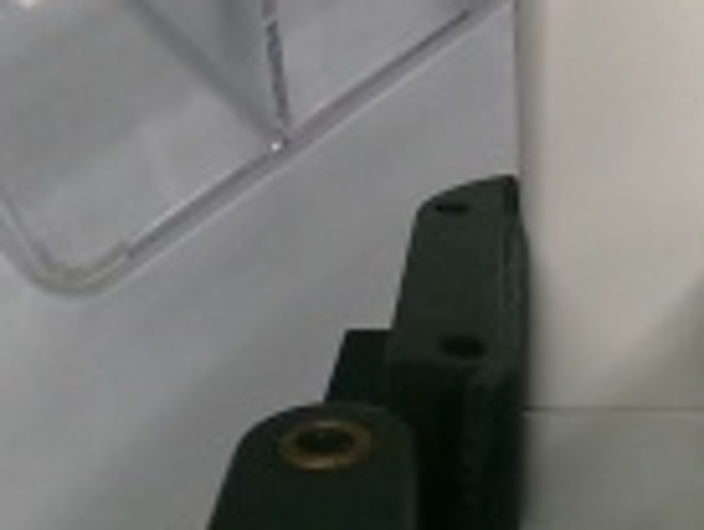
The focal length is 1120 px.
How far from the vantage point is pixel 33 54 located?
0.135m

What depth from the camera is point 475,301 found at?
8.3cm

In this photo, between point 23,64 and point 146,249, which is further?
point 146,249

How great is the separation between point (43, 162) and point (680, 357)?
0.314ft

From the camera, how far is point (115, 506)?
162mm

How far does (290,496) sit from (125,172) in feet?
0.357

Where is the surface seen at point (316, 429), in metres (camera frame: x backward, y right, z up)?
(-0.073, -0.002, -0.010)

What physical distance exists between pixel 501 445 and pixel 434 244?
0.022m

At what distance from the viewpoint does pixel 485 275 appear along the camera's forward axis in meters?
0.086

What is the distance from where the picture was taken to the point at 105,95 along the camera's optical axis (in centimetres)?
15.0

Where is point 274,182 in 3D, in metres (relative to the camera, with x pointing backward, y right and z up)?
(-0.185, -0.011, 0.013)

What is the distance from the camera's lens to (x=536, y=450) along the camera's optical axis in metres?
0.089

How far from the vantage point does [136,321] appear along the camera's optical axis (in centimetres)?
17.5

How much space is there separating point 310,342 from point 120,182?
0.036 m

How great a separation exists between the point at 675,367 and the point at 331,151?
0.109 meters

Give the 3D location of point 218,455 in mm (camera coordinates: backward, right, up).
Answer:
(-165, -18, -27)

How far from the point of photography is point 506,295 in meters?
0.084

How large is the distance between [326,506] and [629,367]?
3.2cm

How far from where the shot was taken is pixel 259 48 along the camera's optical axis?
6.40 inches
